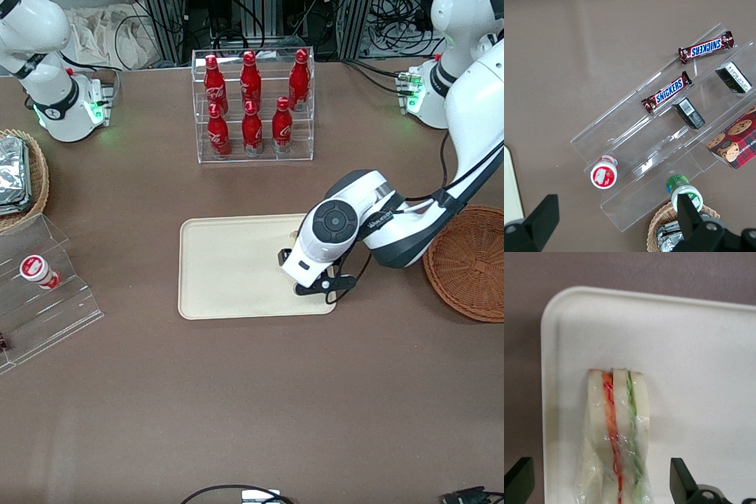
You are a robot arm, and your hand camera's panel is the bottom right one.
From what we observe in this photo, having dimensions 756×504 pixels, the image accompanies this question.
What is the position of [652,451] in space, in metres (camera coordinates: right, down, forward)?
(0.023, 0.076, 0.237)

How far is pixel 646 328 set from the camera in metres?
0.20

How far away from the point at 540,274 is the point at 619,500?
0.19 meters

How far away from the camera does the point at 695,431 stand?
0.761ft

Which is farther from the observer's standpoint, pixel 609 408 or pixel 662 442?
pixel 662 442

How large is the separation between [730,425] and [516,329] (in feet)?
0.72

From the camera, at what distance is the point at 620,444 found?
0.18m

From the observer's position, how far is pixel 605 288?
19.1 centimetres

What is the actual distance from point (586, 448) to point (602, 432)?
24mm

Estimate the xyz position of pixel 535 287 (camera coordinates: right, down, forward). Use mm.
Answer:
(-77, -74, 188)

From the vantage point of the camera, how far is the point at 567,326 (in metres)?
0.20

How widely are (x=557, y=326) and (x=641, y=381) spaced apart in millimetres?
87

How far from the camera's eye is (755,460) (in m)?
0.24

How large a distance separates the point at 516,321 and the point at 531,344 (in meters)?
0.02

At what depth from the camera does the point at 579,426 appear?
0.23 meters

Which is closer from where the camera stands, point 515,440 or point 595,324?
point 595,324

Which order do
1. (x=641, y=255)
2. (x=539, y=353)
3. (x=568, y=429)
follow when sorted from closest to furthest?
1. (x=641, y=255)
2. (x=539, y=353)
3. (x=568, y=429)

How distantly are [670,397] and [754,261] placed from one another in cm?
12.9

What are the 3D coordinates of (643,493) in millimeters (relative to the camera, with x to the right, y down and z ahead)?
(11, 89, 175)

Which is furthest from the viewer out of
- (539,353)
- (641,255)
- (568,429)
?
(568,429)

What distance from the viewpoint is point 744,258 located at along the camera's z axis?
188 mm

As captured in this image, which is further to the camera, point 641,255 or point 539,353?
point 539,353

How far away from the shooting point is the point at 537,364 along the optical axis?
20.8 cm
